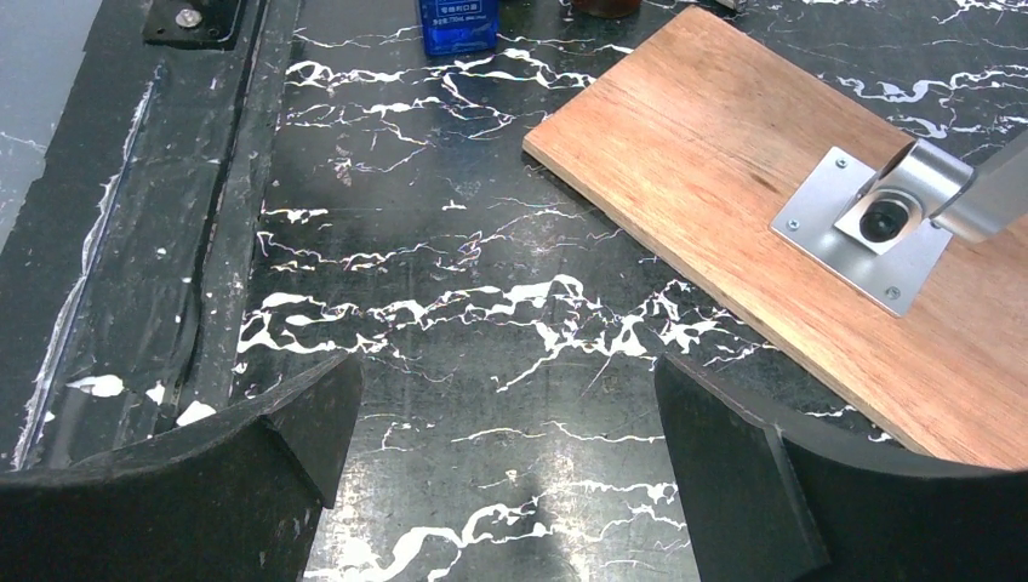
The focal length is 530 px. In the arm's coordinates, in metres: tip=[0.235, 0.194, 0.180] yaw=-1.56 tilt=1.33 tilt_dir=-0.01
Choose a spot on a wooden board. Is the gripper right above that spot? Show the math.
Wooden board: pixel (694, 136)
Going straight down, the gripper lands at: (487, 459)
Error right in the picture ≈ 0.151 m
Error up in the picture ≈ 0.229 m
Picture right, in the arm's axes = (cos(yaw), sin(yaw)) = (cos(-1.56), sin(-1.56)) = (0.011, -1.000)
Picture up, in the arm's axes = (-sin(yaw), cos(yaw)) = (1.000, 0.011)
Move = error right × picture right + error up × picture up = 0.151 × (0.011, -1.000) + 0.229 × (1.000, 0.011) = (0.231, -0.148) m
Target = tip + move = (0.235, 0.194) + (0.231, -0.148) = (0.466, 0.046) m
Distance to move = √(0.231² + (-0.148)²) = 0.274 m
Lined up (within 0.02 m)? 0.274 ≥ 0.02, so no
